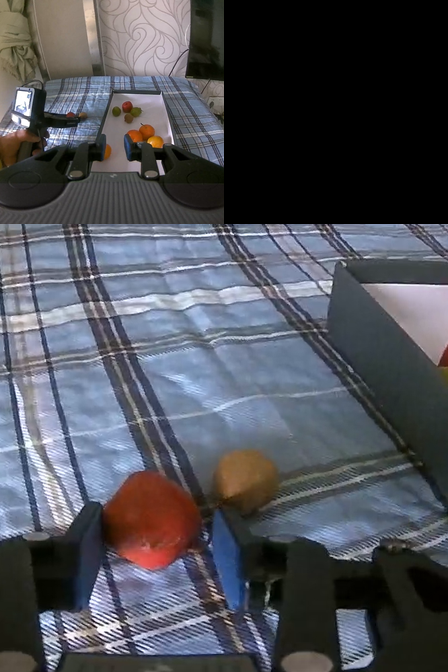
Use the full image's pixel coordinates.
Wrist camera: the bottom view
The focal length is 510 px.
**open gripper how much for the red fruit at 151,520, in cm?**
2.7 cm

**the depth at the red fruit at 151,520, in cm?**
13.9 cm

